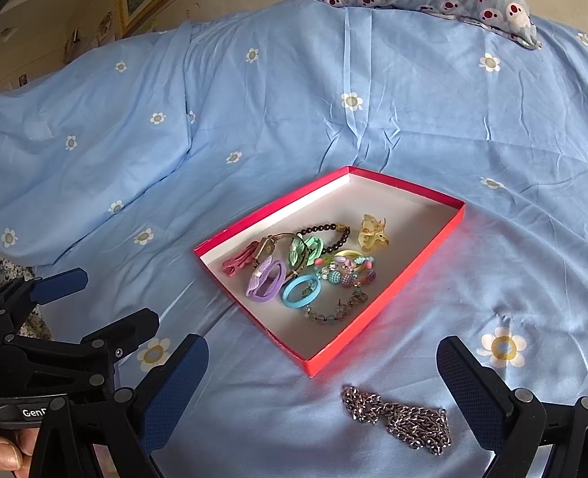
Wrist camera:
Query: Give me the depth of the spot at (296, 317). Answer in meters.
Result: 0.246
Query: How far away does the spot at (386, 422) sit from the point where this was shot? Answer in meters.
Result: 0.146
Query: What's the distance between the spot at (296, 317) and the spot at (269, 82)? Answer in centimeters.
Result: 59.6
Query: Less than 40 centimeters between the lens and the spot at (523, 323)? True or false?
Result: True.
